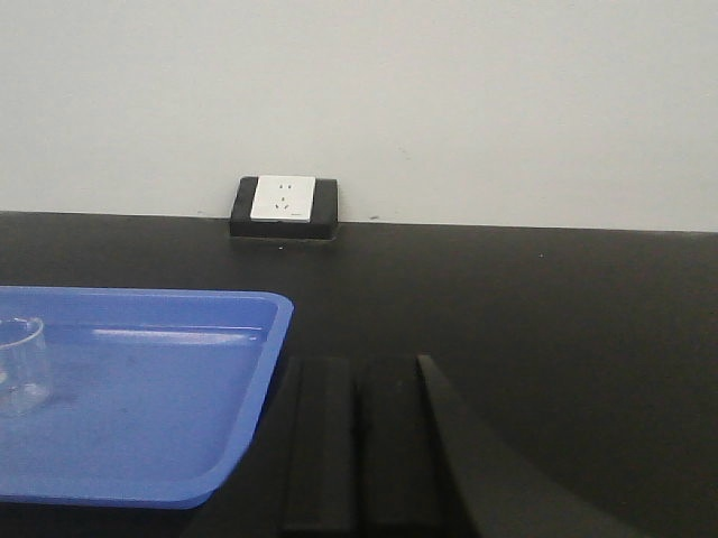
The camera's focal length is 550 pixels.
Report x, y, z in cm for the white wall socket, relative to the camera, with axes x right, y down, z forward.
-11.0, -7.7, 80.5
